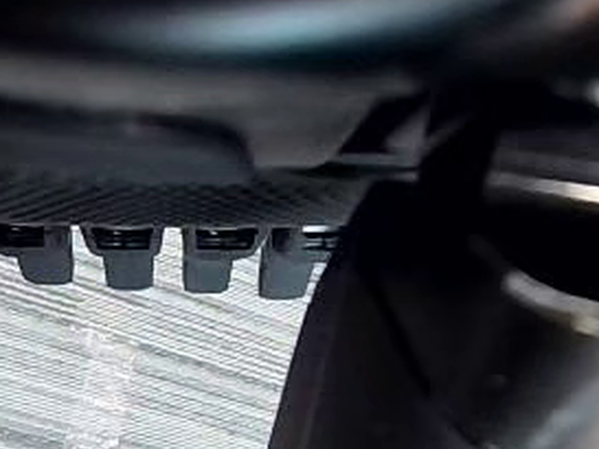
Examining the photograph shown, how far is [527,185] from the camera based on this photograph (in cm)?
4.8

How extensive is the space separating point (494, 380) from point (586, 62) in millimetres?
22

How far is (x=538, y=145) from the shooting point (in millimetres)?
48

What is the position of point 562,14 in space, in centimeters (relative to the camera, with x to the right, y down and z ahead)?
(1.5, -1.2, 4.6)

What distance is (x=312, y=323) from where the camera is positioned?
0.058 metres

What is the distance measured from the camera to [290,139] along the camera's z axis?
0.172 ft

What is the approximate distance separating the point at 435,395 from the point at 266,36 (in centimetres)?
2.5

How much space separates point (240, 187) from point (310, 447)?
0.079 ft

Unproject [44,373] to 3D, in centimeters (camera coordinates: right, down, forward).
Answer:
(-22.1, 12.8, 52.9)

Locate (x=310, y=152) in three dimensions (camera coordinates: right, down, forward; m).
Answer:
(0.001, -0.006, 0.054)

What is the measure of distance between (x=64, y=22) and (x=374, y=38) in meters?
0.020

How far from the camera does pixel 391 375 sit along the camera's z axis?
4.5 centimetres

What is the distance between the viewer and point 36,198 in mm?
66

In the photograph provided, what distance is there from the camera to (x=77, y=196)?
0.219 feet

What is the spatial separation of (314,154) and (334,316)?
1.3 centimetres

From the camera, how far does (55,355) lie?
1.766ft

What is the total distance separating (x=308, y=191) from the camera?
2.47 inches
